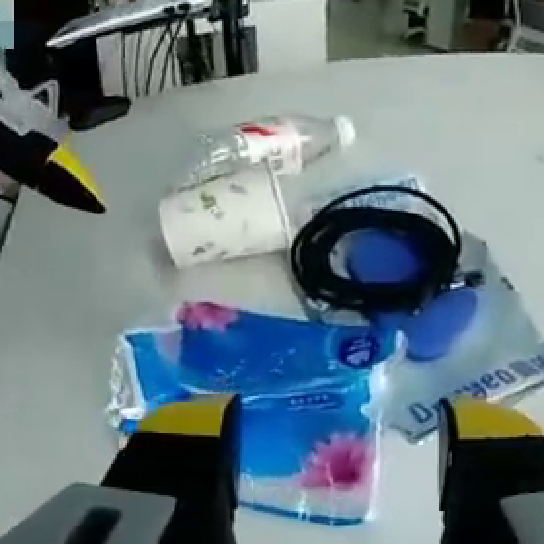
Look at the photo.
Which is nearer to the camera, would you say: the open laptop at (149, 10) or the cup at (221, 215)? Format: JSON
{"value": "cup"}
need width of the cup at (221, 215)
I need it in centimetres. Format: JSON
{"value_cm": 5.3}
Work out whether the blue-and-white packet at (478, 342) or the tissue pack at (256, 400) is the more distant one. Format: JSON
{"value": "blue-and-white packet"}
